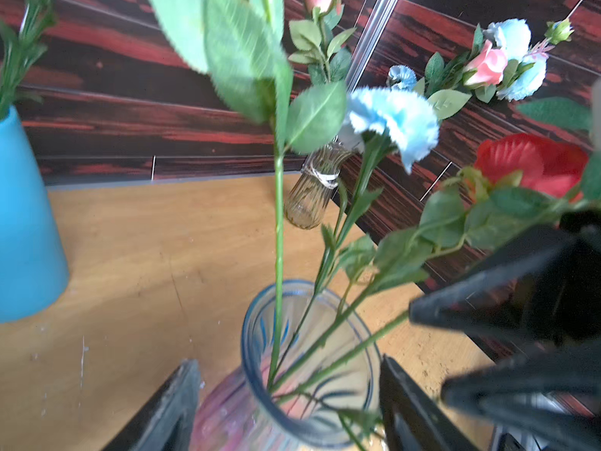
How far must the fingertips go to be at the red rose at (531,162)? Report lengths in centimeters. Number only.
21.2
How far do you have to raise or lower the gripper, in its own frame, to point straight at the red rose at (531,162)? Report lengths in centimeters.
4.3 up
